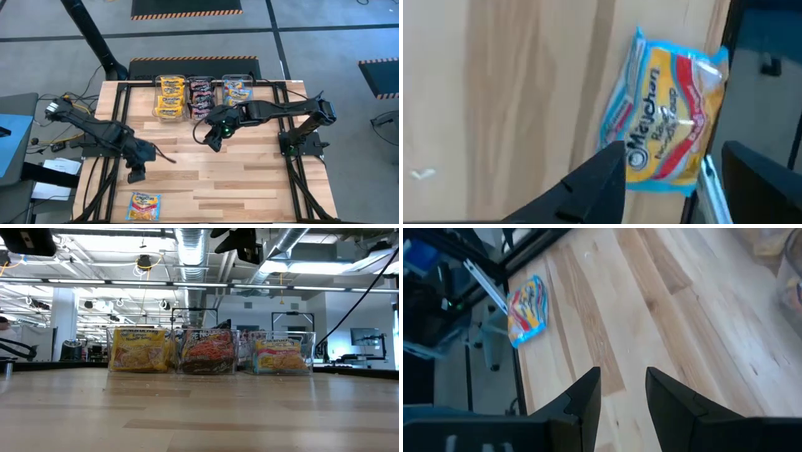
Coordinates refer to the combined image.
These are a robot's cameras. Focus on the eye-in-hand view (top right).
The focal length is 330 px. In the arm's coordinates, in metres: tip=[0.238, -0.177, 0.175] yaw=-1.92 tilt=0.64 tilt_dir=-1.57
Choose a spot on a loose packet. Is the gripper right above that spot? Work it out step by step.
Loose packet: pixel (673, 186)
Where the gripper would land: (528, 98)
Gap right in the picture: about 0.126 m
Gap up in the picture: about -0.094 m
Picture right, in the arm's axes = (cos(yaw), sin(yaw)) = (cos(-1.92), sin(-1.92)) = (-0.342, -0.940)
Picture up, in the arm's axes = (-sin(yaw), cos(yaw)) = (0.940, -0.342)
Move = gap right * picture right + gap up * picture up = 0.126 * (-0.342, -0.940) + (-0.094) * (0.940, -0.342) = (-0.131, -0.086) m
Target = tip + move = (0.238, -0.177) + (-0.131, -0.086) = (0.107, -0.263) m
Length of the move = sqrt((-0.131)^2 + (-0.086)^2) = 0.157 m
Lined up (within 0.02 m)? 0.157 >= 0.02, so no
